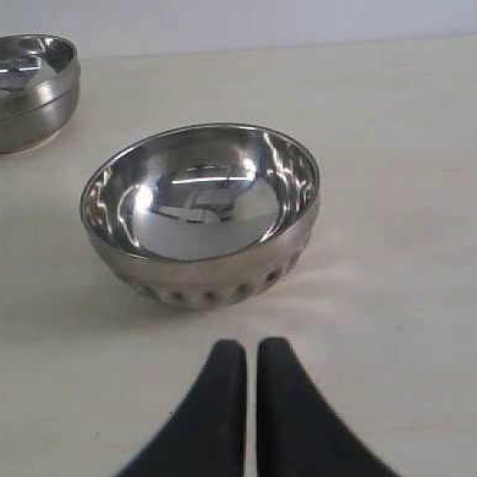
[INFO] the plain steel bowl at x=198, y=214 est. width: 125 millimetres
[INFO] the plain steel bowl at x=198, y=214 depth: 364 millimetres
